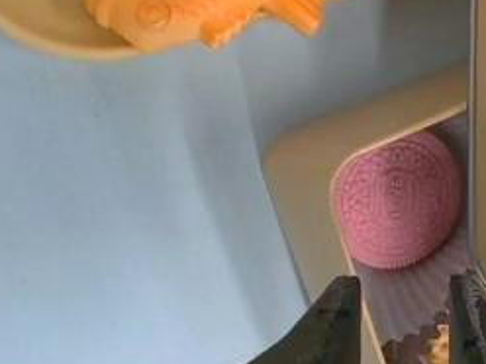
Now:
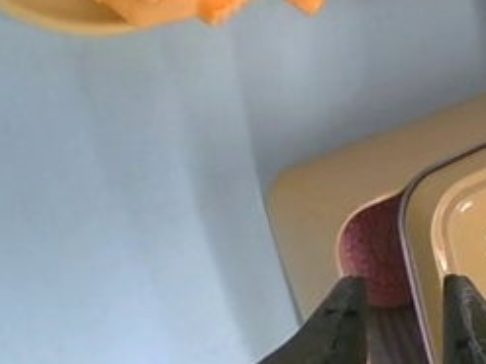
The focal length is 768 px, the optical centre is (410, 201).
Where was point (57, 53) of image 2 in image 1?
[66, 77]
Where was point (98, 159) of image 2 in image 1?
[106, 178]
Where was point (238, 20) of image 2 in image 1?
[239, 42]
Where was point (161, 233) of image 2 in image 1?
[167, 250]
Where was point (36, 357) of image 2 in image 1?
out of view
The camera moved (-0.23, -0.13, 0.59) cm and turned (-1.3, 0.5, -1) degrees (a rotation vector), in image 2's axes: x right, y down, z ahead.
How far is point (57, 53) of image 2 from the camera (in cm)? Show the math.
In image 1: (66, 77)
Lens distortion: small
With the camera's turn undone = (66, 77) rotated by (1.3, -0.5, 1) degrees = (59, 52)
Shift in x = 59 − 57 = 2 px, too small to triangulate
Depth by eye ≈ 18.6 cm
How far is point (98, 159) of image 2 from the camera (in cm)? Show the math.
In image 1: (106, 178)
Lens distortion: small
With the camera's turn undone = (106, 178) rotated by (1.3, -0.5, 1) degrees = (99, 155)
Shift in y = 155 − 159 = -4 px, too small to triangulate
Depth by eye ≈ 19.6 cm
